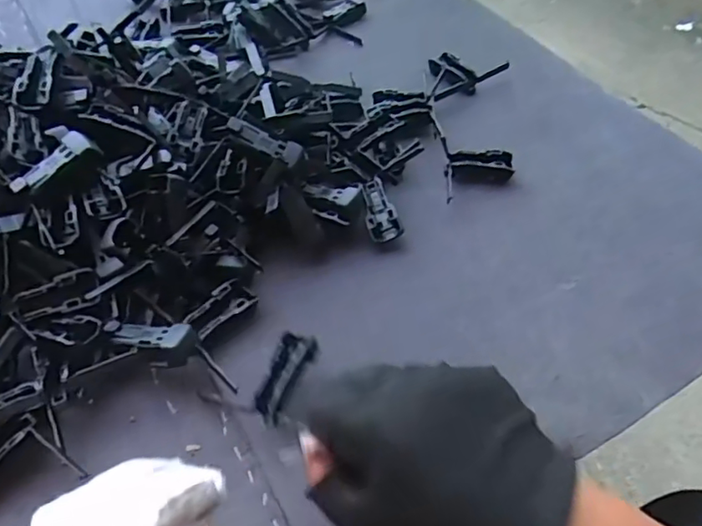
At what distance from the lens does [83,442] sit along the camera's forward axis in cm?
30.2

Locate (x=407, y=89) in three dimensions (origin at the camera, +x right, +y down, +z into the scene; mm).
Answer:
(45, -139, 476)

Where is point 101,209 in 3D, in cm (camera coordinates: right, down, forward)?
(-14.8, -3.2, 35.1)

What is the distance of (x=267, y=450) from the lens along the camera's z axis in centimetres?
30.2

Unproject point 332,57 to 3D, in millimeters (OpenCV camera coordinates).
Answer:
(-17, -183, 527)

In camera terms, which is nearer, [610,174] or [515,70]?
[610,174]

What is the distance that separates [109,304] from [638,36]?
1569 mm

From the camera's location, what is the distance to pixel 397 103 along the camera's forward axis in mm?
462

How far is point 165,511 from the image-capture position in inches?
7.64

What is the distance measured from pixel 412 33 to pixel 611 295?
0.317 m

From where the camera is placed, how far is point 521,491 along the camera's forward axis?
219 millimetres

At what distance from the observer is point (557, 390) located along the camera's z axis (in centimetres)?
32.3

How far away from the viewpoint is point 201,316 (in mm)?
334

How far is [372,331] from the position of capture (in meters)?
0.348

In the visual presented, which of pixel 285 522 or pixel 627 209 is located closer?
pixel 285 522

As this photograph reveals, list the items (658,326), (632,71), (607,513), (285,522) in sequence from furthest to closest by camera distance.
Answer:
(632,71), (658,326), (285,522), (607,513)

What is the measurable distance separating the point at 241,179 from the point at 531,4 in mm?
1443

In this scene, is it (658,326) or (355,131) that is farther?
(355,131)

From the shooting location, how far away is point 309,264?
377 mm

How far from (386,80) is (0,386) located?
1.154 feet

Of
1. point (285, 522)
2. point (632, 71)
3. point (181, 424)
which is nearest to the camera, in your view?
point (285, 522)

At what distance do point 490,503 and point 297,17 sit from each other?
1.484 ft

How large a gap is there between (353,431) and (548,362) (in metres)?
0.152
